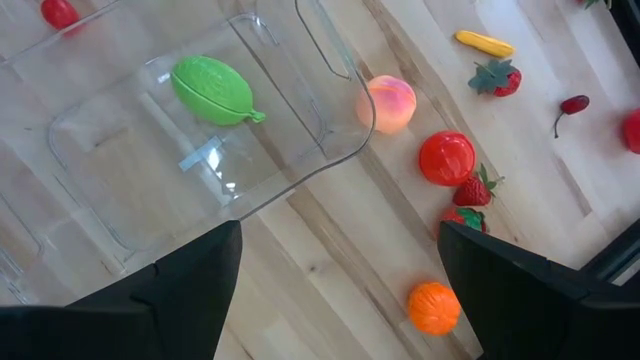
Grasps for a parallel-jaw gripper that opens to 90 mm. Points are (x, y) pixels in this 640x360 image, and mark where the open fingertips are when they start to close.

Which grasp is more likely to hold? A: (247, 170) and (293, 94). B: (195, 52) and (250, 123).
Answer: B

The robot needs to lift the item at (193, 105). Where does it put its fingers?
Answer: [[188, 123], [244, 67]]

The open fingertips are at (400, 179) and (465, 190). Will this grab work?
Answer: No

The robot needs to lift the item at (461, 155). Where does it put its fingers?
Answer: [[437, 195], [439, 123]]

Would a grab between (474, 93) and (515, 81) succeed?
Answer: Yes

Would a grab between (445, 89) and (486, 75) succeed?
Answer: No

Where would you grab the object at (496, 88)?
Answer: [[484, 54], [506, 108]]

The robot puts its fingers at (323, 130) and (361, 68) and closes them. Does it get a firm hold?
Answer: No

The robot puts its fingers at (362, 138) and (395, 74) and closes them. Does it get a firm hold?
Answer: Yes

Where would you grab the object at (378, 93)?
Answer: [[366, 70], [395, 143]]

